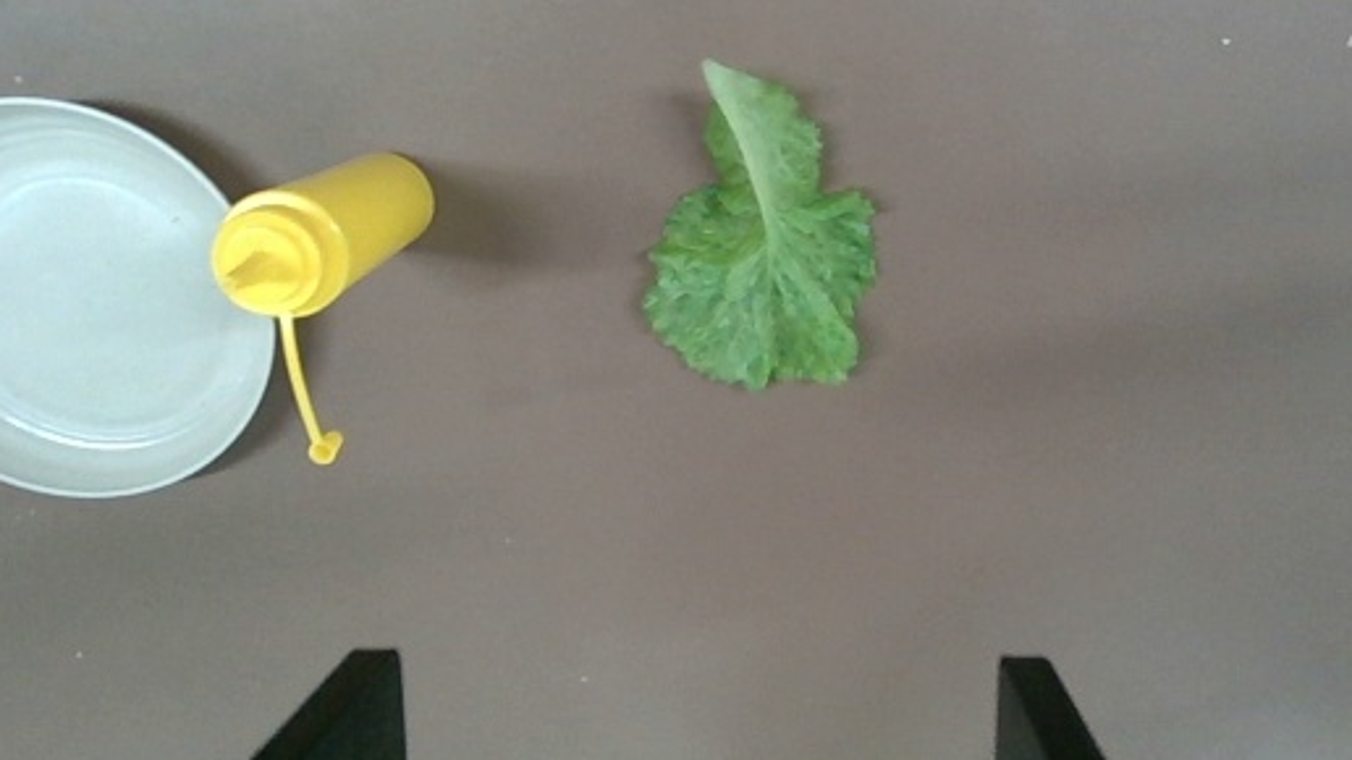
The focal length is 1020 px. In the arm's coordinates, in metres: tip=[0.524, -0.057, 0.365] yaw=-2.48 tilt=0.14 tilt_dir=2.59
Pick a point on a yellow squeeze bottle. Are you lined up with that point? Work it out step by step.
Yellow squeeze bottle: at (294, 242)
Where the gripper would land: (713, 264)
Offset right in the picture ≈ -0.146 m
Offset up in the picture ≈ 0.037 m
Picture right, in the arm's axes = (cos(yaw), sin(yaw)) = (cos(-2.48), sin(-2.48)) = (-0.789, -0.614)
Picture up, in the arm's axes = (-sin(yaw), cos(yaw)) = (0.614, -0.789)
Move = offset right · picture right + offset up · picture up = -0.146 · (-0.789, -0.614) + 0.037 · (0.614, -0.789) = (0.138, 0.060) m
New position = tip + move = (0.524, -0.057) + (0.138, 0.060) = (0.662, 0.003) m
Length of the move = √(0.138² + 0.060²) = 0.150 m
Lined up (within 0.02 m)? 0.150 ≥ 0.02, so no
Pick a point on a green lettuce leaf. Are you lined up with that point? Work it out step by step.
Green lettuce leaf: at (761, 260)
Where the gripper would land: (713, 264)
Offset right in the picture ≈ 0.023 m
Offset up in the picture ≈ 0.002 m
Picture right, in the arm's axes = (cos(yaw), sin(yaw)) = (cos(-2.48), sin(-2.48)) = (-0.789, -0.614)
Picture up, in the arm's axes = (-sin(yaw), cos(yaw)) = (0.614, -0.789)
Move = offset right · picture right + offset up · picture up = 0.023 · (-0.789, -0.614) + 0.002 · (0.614, -0.789) = (-0.017, -0.016) m
New position = tip + move = (0.524, -0.057) + (-0.017, -0.016) = (0.507, -0.073) m
Length of the move = √((-0.017)² + (-0.016)²) = 0.023 m
Lined up (within 0.02 m)? 0.023 ≥ 0.02, so no
